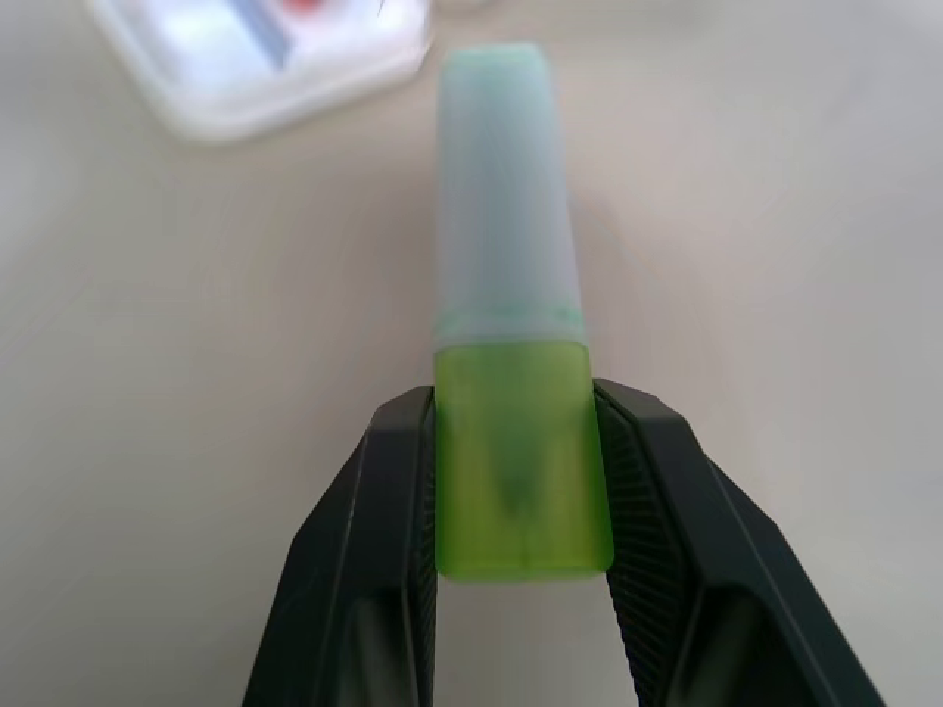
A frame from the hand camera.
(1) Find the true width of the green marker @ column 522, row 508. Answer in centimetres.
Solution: 2.3 centimetres.
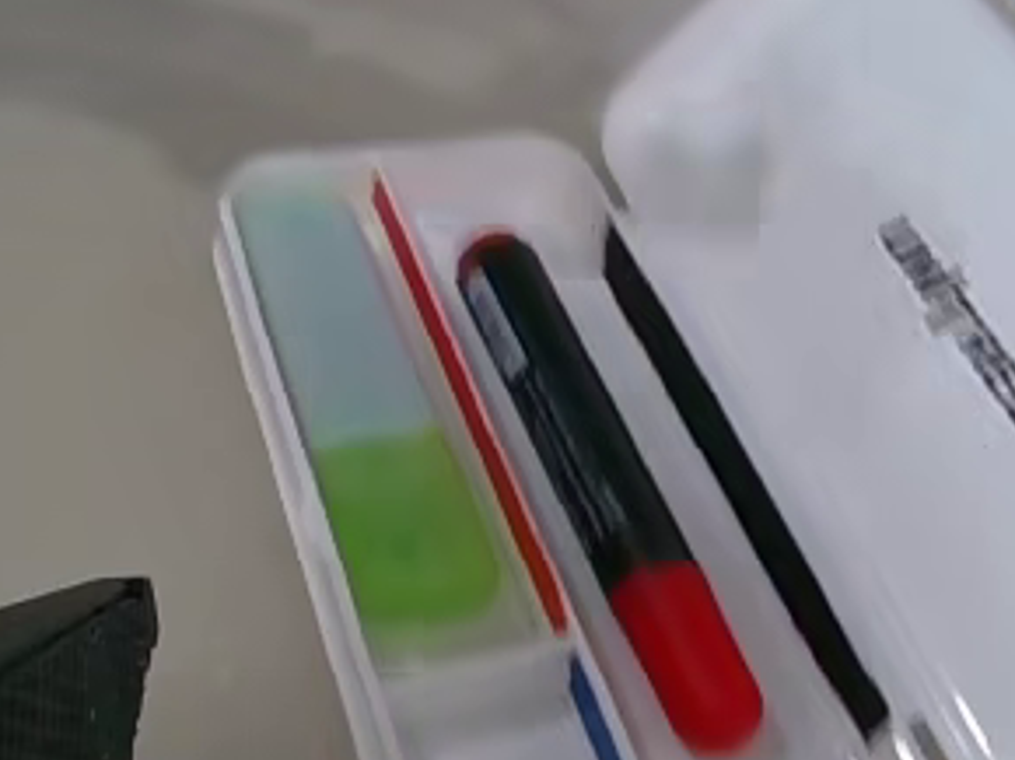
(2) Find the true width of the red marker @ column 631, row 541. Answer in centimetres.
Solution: 1.6 centimetres.
